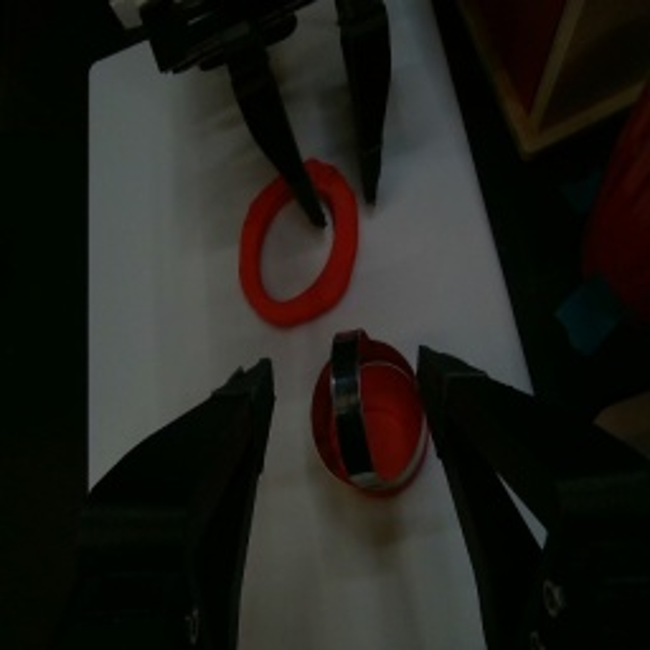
- Compute the depth of point (179,283) in camera coordinates. Round it.
- Point (179,283) appears at a camera distance of 26 cm.
- Compute the depth of point (470,537) in camera coordinates. Round it.
- Point (470,537) appears at a camera distance of 11 cm.
- Compute the depth of point (29,608) in camera coordinates. Round it.
- Point (29,608) appears at a camera distance of 23 cm.
- Compute the depth of point (443,158) in camera coordinates. Round it.
- Point (443,158) appears at a camera distance of 24 cm.
- Compute the depth of point (498,366) in camera coordinates. Round it.
- Point (498,366) appears at a camera distance of 21 cm.
- Compute the depth of point (245,237) in camera coordinates. Round it.
- Point (245,237) appears at a camera distance of 25 cm.
- Along the viewing direction, how far away is point (189,278)? Round it.
- From the viewpoint of this photo, point (189,278) is 26 cm away.
- How far apart are point (29,608) and point (498,366) in real space, point to point? Round it.
- Taking depth into account, point (29,608) and point (498,366) are 28 cm apart.
